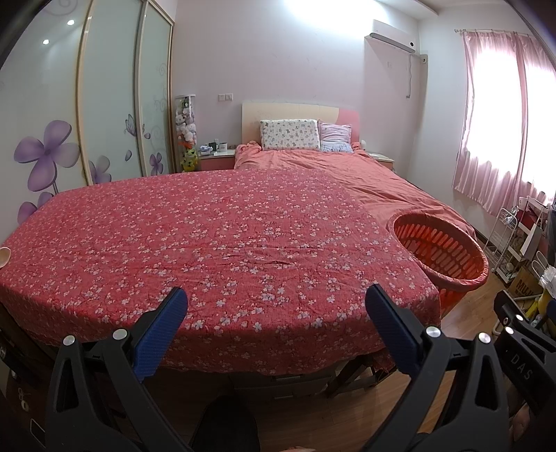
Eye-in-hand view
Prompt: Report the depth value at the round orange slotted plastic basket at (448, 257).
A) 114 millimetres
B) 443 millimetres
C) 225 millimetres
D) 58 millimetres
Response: B

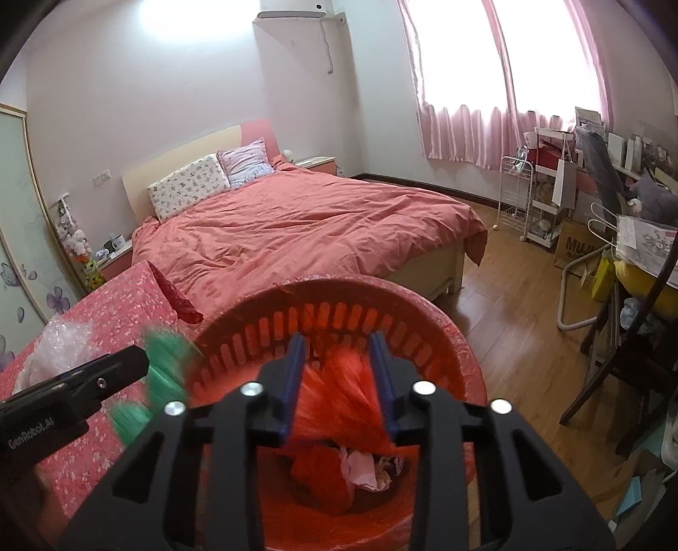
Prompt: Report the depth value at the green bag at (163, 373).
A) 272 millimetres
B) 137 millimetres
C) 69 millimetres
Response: B

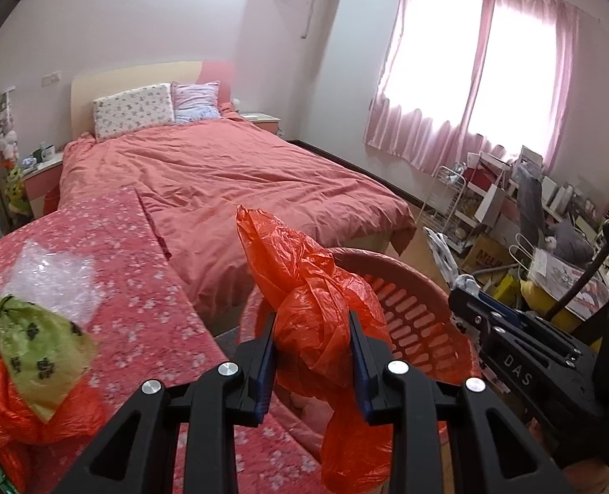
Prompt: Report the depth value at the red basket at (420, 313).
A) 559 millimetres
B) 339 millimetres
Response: B

